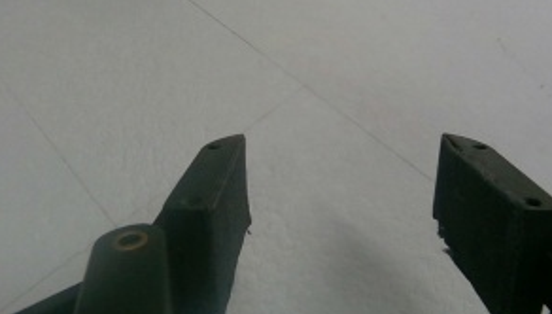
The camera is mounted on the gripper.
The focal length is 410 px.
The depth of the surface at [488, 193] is 7.4 centimetres.
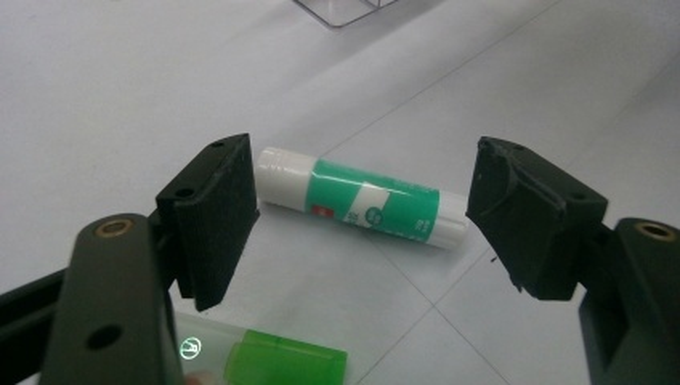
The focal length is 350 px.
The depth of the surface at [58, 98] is 19.9 centimetres.
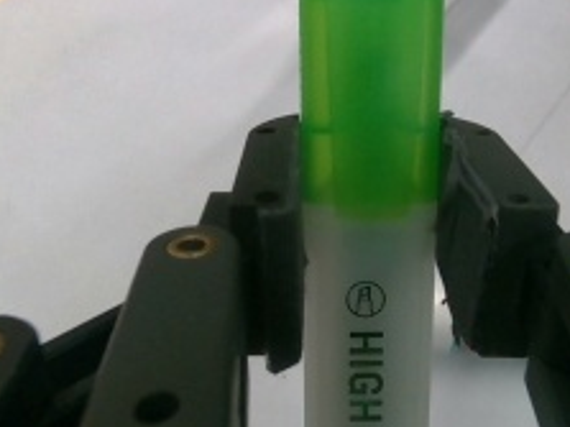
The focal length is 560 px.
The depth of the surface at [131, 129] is 28.0 centimetres.
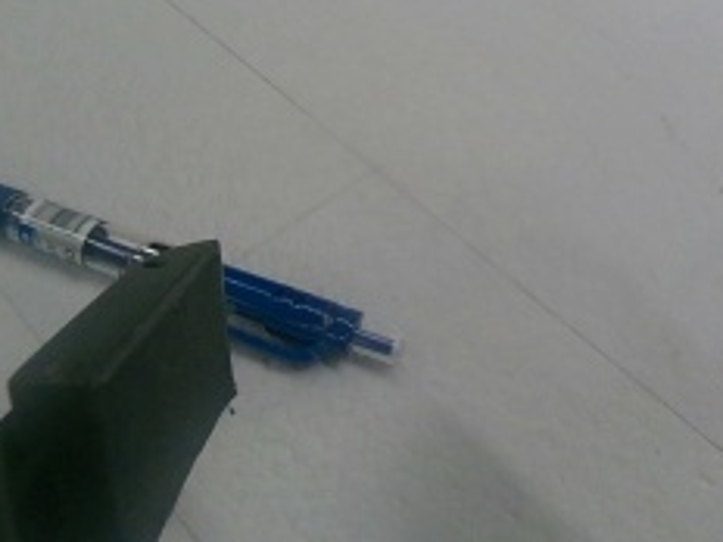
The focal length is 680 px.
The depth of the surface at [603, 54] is 22.9 centimetres.
